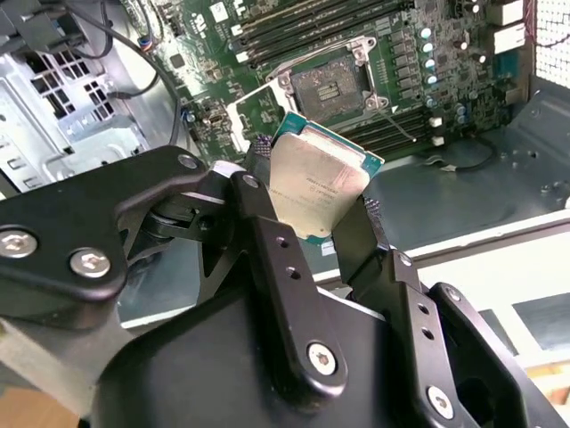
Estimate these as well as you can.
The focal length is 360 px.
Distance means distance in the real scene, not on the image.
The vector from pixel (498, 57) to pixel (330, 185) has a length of 27 cm.
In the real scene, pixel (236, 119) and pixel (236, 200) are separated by 21 cm, point to point.
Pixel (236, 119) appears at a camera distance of 30 cm.
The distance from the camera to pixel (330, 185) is 15 cm.
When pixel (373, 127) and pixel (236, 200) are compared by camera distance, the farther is pixel (373, 127).
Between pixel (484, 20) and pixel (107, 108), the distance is 35 cm.
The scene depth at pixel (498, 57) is 31 cm.
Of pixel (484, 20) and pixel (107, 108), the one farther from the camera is pixel (107, 108).
